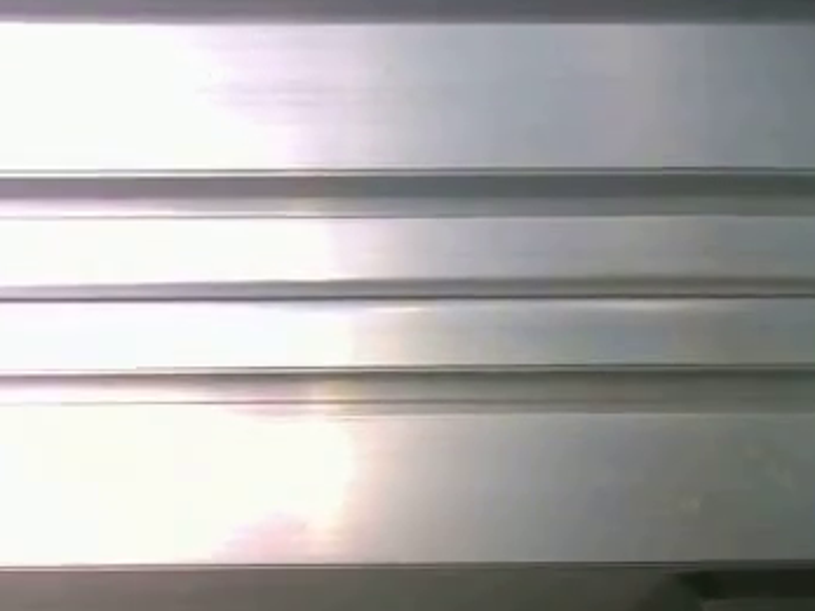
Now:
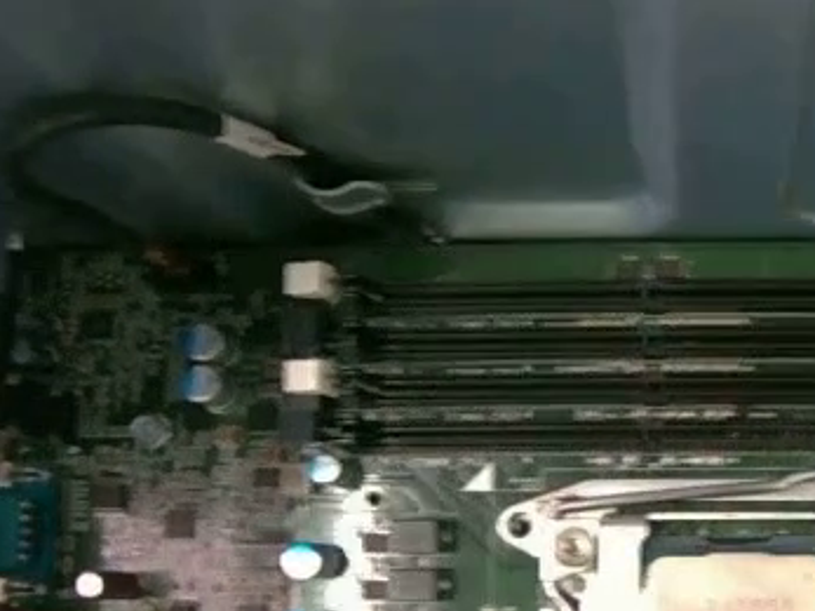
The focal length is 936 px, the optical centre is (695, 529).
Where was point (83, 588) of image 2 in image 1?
out of view
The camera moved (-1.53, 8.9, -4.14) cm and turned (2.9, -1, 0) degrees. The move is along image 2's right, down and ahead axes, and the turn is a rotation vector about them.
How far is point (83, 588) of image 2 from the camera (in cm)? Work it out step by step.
Same point in image 1: out of view, so can't triangulate
Depth by eye ~ 18.9 cm
